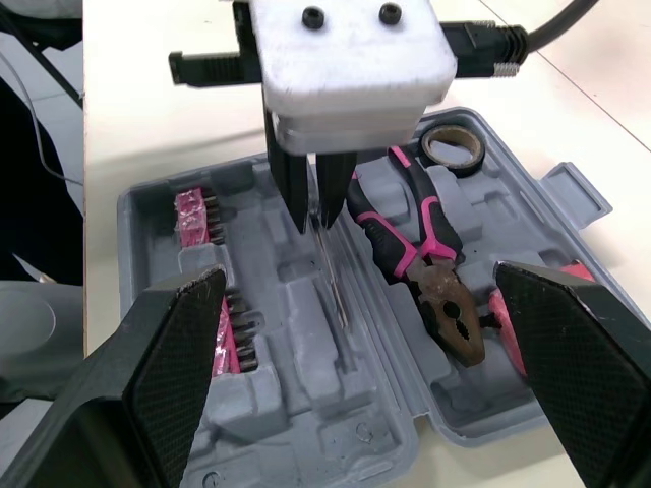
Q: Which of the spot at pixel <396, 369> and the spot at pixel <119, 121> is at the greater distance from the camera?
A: the spot at pixel <119, 121>
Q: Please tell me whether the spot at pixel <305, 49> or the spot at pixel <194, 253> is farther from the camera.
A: the spot at pixel <194, 253>
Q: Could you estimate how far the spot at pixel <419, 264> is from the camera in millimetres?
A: approximately 211 millimetres
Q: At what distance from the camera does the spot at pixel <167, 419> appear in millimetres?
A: approximately 65 millimetres
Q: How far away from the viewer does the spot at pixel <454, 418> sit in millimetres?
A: approximately 175 millimetres
